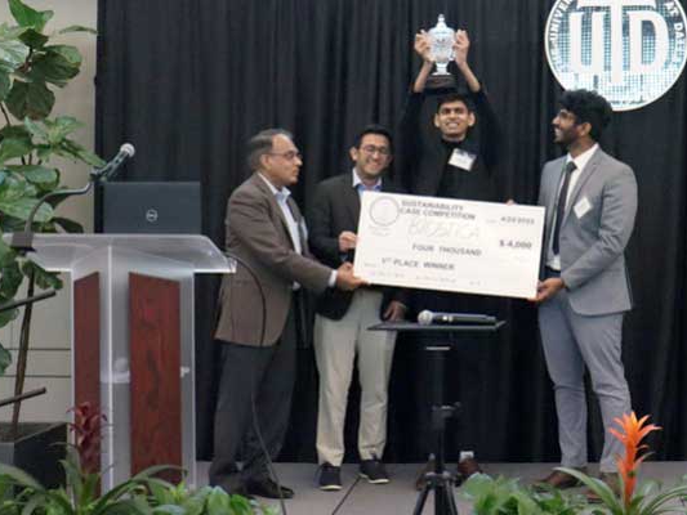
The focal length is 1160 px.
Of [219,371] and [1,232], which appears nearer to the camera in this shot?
[1,232]

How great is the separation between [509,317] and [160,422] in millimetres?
2591

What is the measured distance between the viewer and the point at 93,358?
3.02 meters

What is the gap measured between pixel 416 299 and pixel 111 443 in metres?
2.49

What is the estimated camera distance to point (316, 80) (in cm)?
558

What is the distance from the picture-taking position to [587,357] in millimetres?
4893

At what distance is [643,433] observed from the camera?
7.86ft

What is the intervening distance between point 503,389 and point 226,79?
2.01 meters

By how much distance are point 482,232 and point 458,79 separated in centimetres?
87

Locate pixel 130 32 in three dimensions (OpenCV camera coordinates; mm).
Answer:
(-1038, -1098, 5677)

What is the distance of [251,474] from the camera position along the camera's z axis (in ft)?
15.8

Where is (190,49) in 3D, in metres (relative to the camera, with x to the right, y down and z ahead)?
(-0.75, -1.02, 5.68)

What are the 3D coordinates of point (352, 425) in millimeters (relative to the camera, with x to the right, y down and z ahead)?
(43, 809, 5590)

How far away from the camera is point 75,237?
115 inches

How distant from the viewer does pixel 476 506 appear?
2.74 metres

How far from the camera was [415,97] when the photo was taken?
17.0 feet

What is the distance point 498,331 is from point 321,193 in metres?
1.09

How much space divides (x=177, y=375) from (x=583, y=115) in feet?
7.91

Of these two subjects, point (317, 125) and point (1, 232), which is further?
point (317, 125)

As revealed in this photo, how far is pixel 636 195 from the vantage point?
488cm

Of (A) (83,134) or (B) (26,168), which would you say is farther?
(A) (83,134)
